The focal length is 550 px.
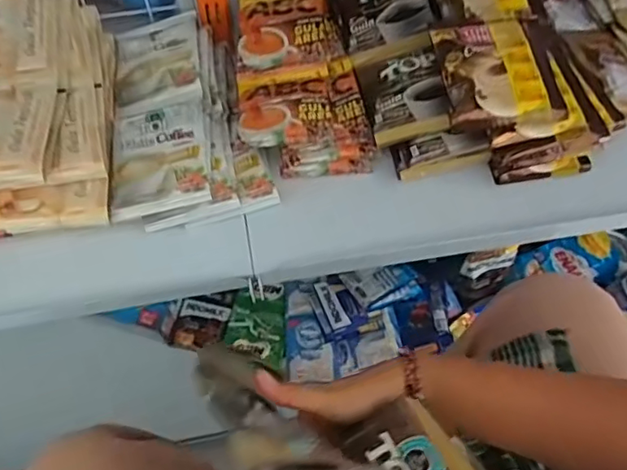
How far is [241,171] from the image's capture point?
19.36 inches

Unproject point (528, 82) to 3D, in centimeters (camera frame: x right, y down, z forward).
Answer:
(16.9, -12.0, 43.9)

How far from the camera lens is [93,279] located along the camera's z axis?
65.6cm

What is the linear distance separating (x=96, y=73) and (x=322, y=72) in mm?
207

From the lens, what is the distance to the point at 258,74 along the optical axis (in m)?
0.52

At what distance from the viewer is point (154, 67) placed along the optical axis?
519 mm

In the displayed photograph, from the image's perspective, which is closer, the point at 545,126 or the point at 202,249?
the point at 545,126

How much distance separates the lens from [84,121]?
0.47 metres

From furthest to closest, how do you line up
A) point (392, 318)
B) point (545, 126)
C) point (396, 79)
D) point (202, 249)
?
point (392, 318) > point (202, 249) > point (396, 79) > point (545, 126)

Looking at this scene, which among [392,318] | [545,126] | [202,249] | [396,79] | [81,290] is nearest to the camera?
[545,126]

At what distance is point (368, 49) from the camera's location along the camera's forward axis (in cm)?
52.7

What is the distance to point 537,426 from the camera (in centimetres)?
35.6

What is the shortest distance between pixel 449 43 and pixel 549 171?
5.78 inches

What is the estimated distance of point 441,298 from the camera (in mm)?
815

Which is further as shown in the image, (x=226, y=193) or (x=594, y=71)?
(x=594, y=71)

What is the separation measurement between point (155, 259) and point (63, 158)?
26.7 centimetres

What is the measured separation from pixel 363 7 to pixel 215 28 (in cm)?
15.2

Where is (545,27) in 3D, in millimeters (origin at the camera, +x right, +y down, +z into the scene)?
(196, -176, 474)

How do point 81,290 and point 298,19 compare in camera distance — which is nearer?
point 298,19

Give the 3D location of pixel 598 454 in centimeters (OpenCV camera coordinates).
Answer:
(17.3, 13.3, 33.6)

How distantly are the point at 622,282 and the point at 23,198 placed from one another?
2.352 ft

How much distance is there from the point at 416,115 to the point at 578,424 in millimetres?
261

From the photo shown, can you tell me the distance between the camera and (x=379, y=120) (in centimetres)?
47.4
